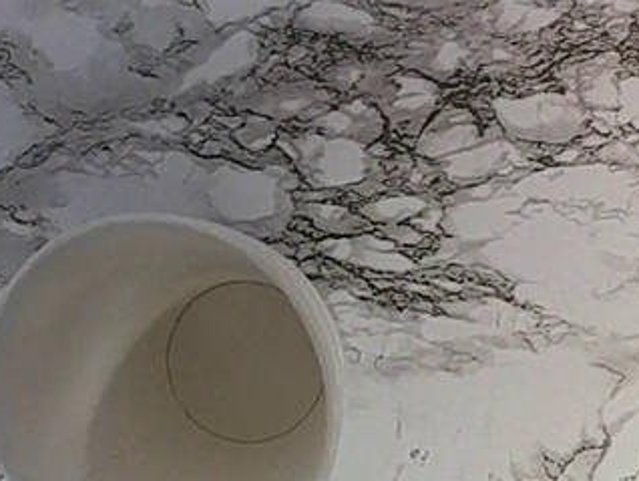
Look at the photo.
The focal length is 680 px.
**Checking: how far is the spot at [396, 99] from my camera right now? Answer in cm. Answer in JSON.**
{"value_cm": 29.2}

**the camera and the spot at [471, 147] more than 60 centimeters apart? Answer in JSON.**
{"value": false}

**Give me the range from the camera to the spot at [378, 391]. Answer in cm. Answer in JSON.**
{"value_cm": 28.1}

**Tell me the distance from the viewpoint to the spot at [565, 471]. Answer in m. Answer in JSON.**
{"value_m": 0.267}

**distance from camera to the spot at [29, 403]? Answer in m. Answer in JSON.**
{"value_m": 0.159}

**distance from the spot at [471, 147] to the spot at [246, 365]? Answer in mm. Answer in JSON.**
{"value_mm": 133}

